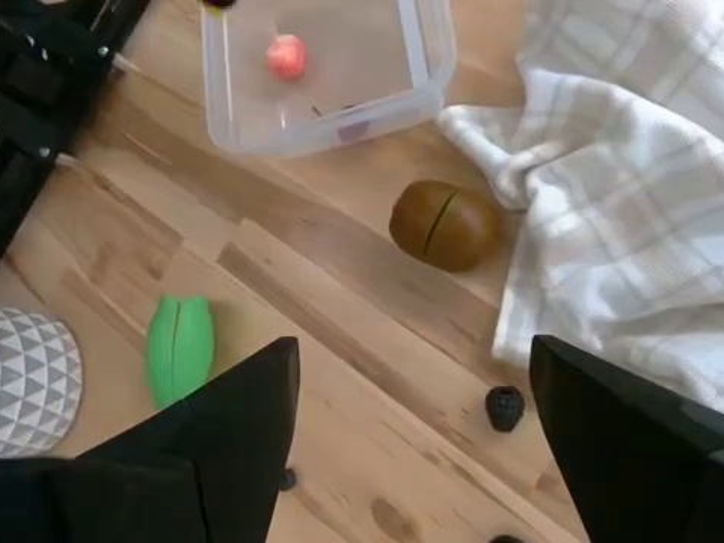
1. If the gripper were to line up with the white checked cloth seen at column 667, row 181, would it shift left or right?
right
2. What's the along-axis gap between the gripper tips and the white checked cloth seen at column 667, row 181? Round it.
0.17 m
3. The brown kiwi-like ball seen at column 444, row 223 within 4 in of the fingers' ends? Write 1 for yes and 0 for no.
0
